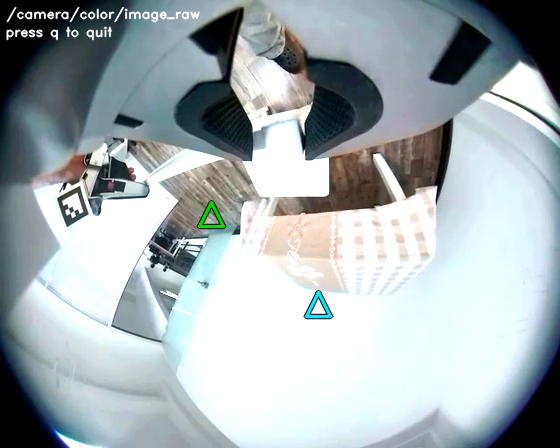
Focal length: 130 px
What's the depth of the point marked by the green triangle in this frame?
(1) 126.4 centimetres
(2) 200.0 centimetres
2

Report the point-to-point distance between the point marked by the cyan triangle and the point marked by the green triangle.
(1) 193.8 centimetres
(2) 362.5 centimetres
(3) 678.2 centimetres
1

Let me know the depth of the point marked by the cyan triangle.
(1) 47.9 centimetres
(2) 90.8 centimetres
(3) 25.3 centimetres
2

